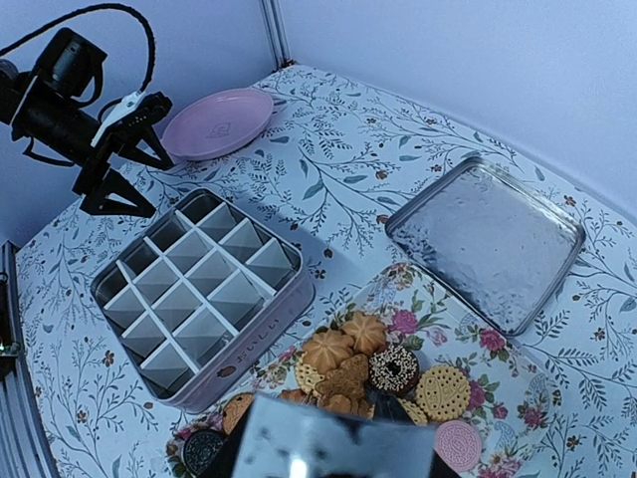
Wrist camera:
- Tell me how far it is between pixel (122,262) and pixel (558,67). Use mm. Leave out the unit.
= 568
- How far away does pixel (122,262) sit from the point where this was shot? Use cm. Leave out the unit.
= 32.7
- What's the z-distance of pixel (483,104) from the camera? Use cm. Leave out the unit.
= 44.6
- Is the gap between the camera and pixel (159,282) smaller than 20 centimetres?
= no
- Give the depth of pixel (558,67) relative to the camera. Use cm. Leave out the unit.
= 31.6
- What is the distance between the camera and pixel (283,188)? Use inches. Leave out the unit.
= 17.1
